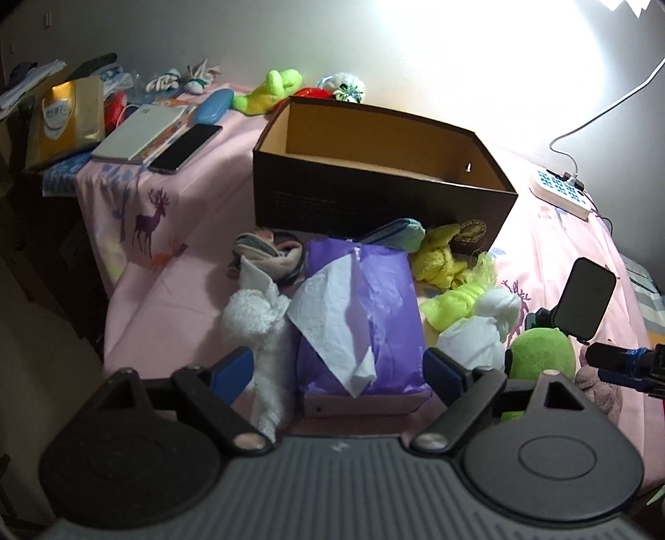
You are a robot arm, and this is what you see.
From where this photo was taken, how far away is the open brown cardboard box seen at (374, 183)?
Approximately 319 millimeters.

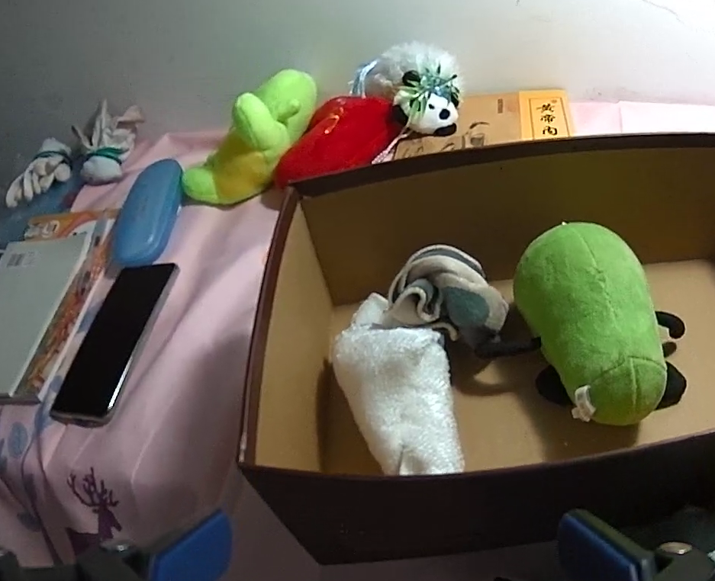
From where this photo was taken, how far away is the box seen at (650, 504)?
Approximately 214 millimeters.

